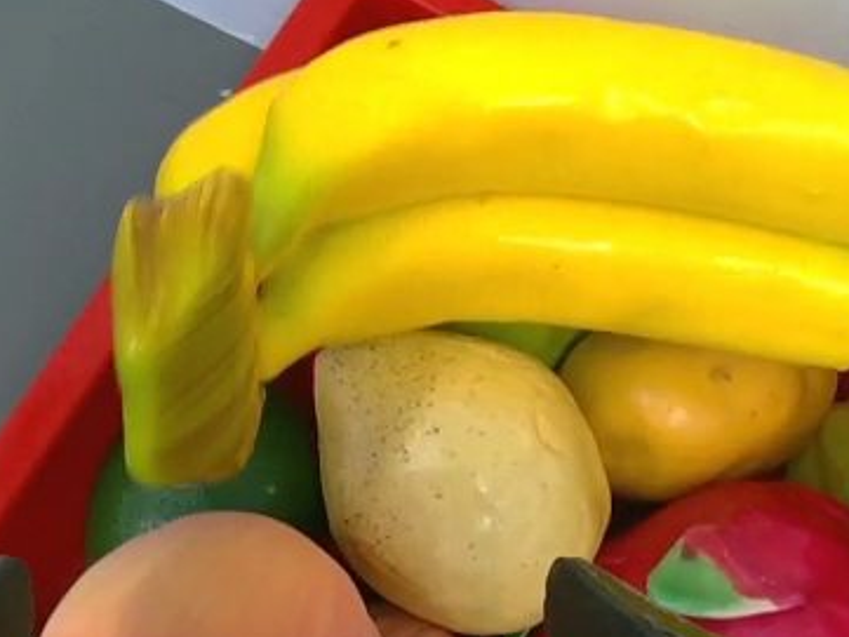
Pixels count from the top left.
Question: Which side should I shove the red tray located at <19, 504> from, right or left, so it slides out of the frame across the more distant side edge?
Answer: left

Question: For the shortest reach from an image edge to the red tray located at <19, 504>, should the arm enter from the left or right edge?
Answer: left

